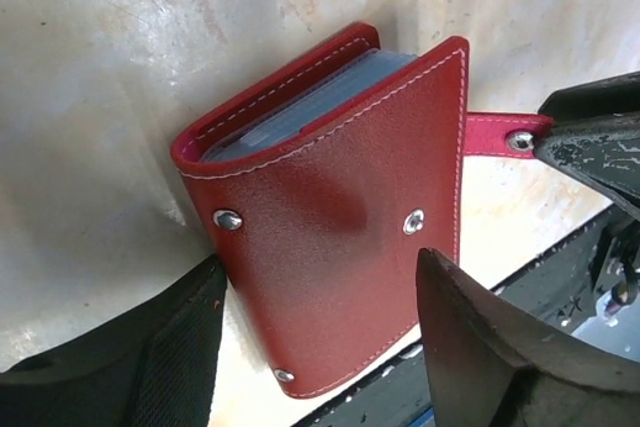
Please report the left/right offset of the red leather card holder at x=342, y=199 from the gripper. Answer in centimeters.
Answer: right 0.5 cm
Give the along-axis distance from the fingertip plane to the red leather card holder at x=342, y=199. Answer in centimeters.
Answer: 0.7 cm
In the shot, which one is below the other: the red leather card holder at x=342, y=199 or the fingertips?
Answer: the fingertips
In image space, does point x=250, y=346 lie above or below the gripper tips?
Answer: below
